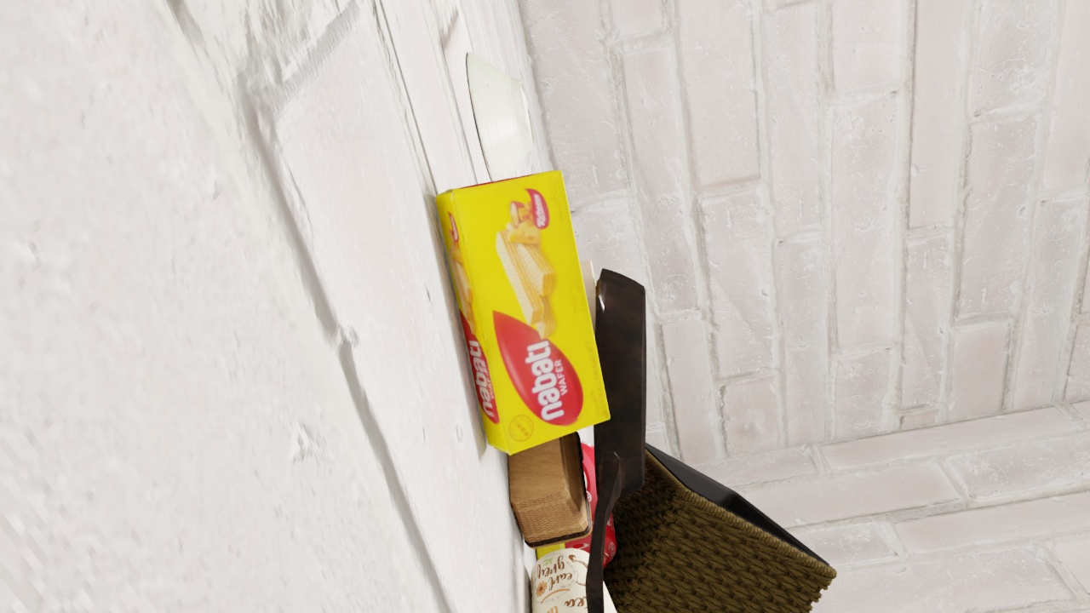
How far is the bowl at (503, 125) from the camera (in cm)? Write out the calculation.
Opposite edges: (474, 54), (499, 180)
Real span ≈ 16.3 cm
Span in the image = √((499 - 474)² + (180 - 54)²) = 128 px
Focal length ≈ 780 px
Depth = focal length · real span / span in the image = 780 · 16.3 / 128 = 99.3 cm
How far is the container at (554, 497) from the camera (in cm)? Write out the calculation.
Opposite edges: (541, 444), (554, 543)
Real span ≈ 9.1 cm
Span in the image = √((554 - 541)² + (543 - 444)²) = 100 px
Depth = focal length · real span / span in the image = 780 · 9.1 / 100 = 71.0 cm
